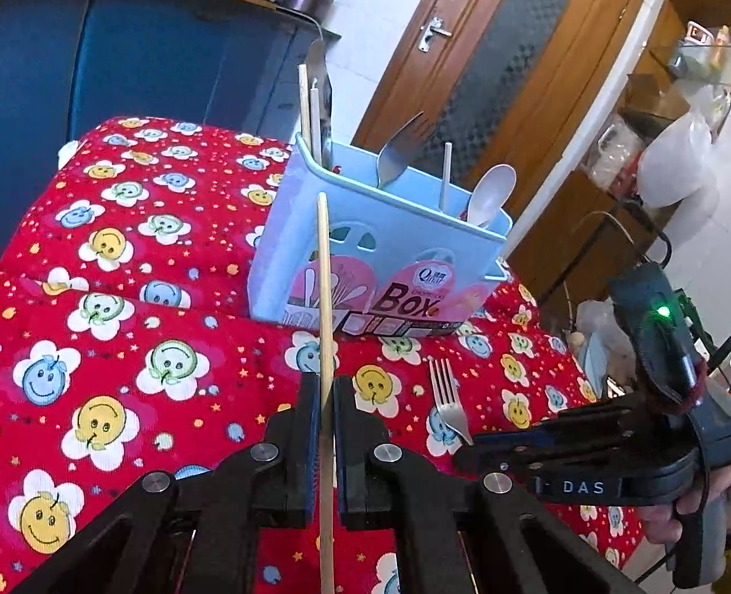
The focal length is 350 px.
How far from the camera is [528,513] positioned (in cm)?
5.9

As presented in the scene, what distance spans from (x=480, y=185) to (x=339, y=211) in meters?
0.146

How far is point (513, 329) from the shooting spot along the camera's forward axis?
0.386m

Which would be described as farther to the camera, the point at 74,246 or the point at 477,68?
the point at 477,68

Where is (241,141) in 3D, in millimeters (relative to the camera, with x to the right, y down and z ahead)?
(-158, -203, 404)

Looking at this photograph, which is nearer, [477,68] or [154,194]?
[154,194]

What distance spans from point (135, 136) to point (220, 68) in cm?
63.2

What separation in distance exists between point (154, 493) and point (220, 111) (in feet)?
3.612

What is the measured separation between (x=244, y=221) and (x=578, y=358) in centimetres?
55.9

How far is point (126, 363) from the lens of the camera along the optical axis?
0.497 feet

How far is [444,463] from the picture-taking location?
20.0 centimetres

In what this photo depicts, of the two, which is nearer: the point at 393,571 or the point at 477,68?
the point at 393,571

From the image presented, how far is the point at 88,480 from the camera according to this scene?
10.2 centimetres

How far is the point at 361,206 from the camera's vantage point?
0.583 feet

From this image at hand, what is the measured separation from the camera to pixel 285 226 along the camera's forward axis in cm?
18.9

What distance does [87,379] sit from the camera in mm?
133

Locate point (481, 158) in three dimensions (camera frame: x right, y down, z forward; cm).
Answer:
(54.3, -62.5, 145.4)
